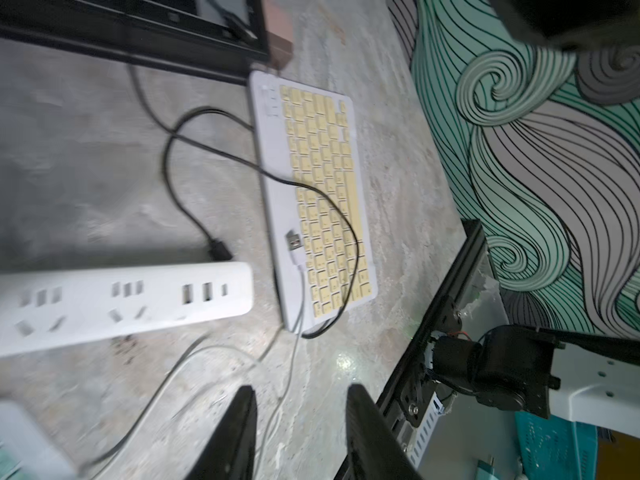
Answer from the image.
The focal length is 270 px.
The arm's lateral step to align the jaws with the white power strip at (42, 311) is 5.7 inches to the left.
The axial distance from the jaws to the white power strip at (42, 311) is 2.2 inches.
